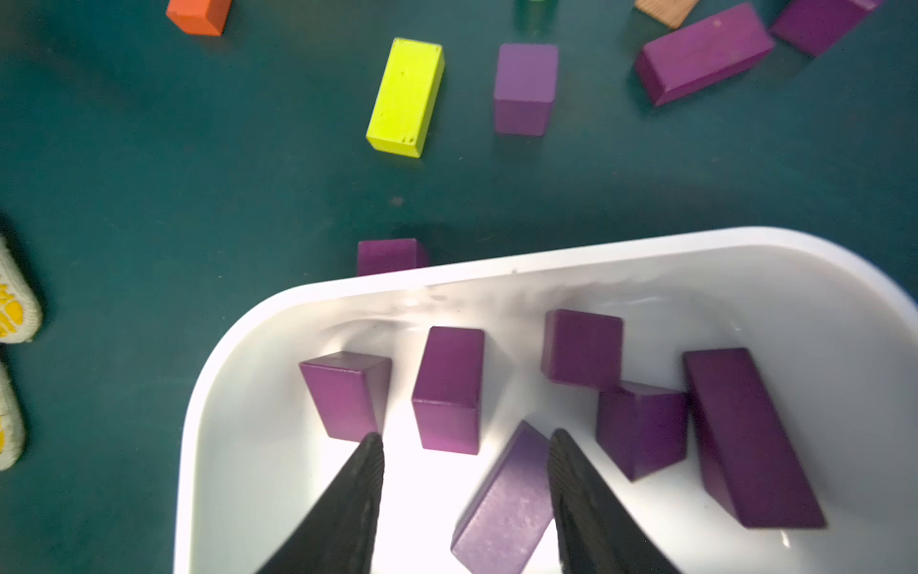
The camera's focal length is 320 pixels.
### How wide do my fingers need to spread to hold the purple oblong brick near 447,387, in cm? Roughly is fine. Digits only.
3

